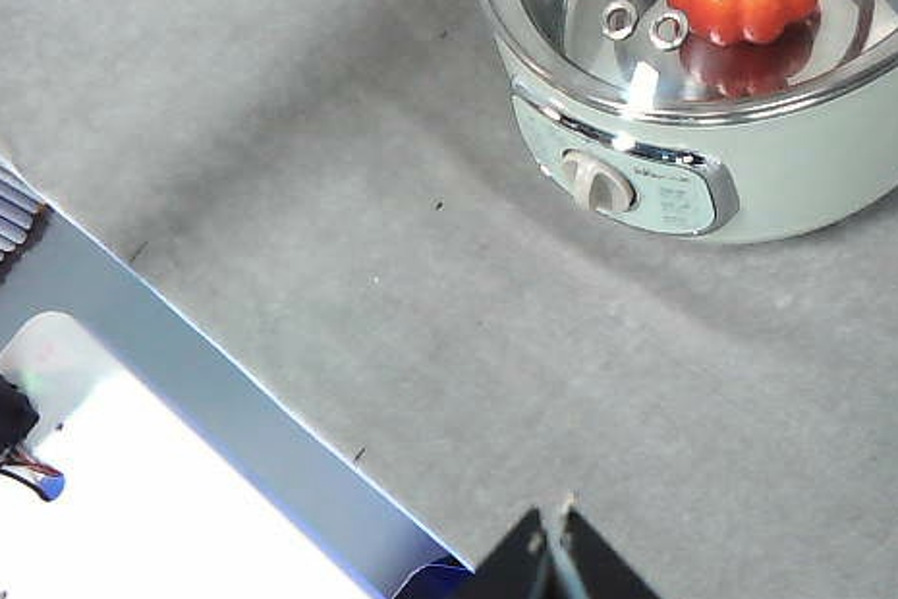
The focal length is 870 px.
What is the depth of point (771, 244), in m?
0.475
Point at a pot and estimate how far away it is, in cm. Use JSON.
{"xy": [676, 138], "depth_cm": 36.6}
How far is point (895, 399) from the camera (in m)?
0.435
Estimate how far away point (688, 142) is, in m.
0.367
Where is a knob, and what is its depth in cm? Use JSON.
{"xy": [599, 186], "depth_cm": 41.1}
